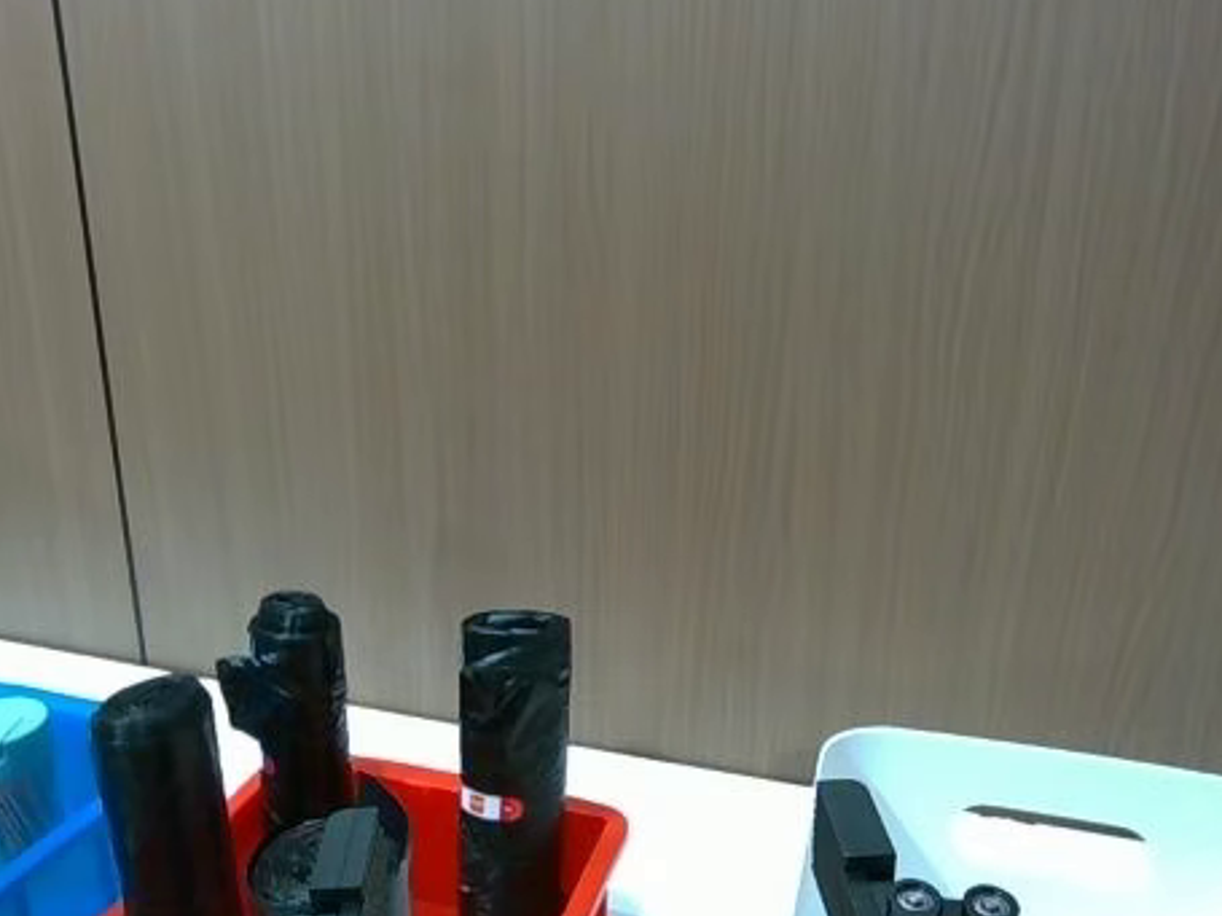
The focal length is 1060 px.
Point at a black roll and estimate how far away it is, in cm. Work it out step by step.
Pixel: (511, 648)
Edge pixels: (463, 800), (560, 804)
Apparent size = sqrt((560 - 463)^2 + (804 - 800)^2) = 97 px
True size: about 4.0 cm
Distance from the camera = focal length * true size / apparent size = 1060 * 4.0 / 97 = 43.7 cm
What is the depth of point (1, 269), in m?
0.68
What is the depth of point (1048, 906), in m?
0.45
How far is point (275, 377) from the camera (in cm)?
64.7
